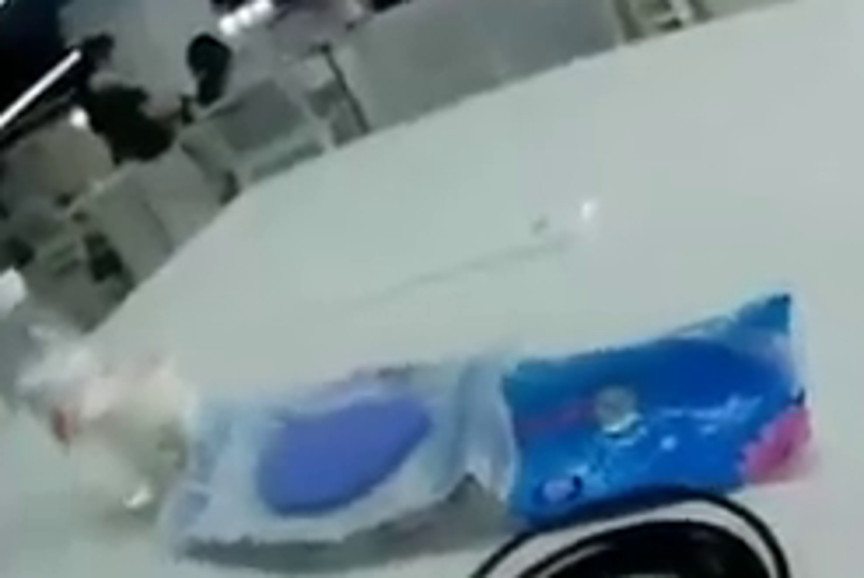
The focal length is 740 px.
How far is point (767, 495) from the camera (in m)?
0.26
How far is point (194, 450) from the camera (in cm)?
41.2
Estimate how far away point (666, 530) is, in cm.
25.5
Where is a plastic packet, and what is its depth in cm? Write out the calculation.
Pixel: (697, 404)
Edge pixels: (516, 454), (800, 379)
Size in the image = sqrt((800 - 516)**2 + (454 - 379)**2) = 294 px
True size ~ 11.9 cm
Depth = focal length * true size / size in the image = 740 * 11.9 / 294 = 30.0 cm
